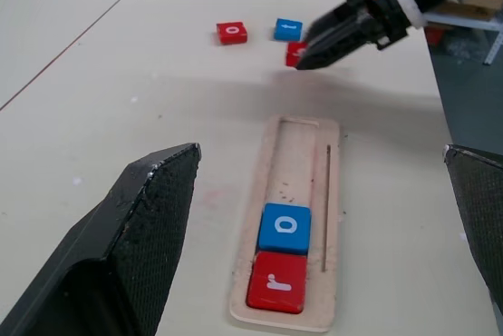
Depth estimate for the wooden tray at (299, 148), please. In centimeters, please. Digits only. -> 27.7
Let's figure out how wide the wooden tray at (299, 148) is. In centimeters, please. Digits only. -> 6.1
